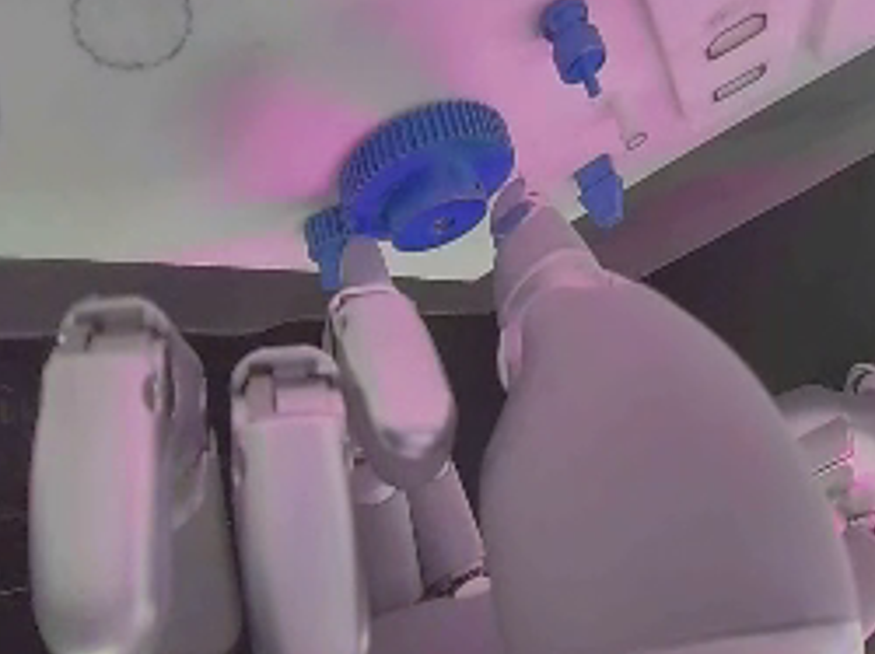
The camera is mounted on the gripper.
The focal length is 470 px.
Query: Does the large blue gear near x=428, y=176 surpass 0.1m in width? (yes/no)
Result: No
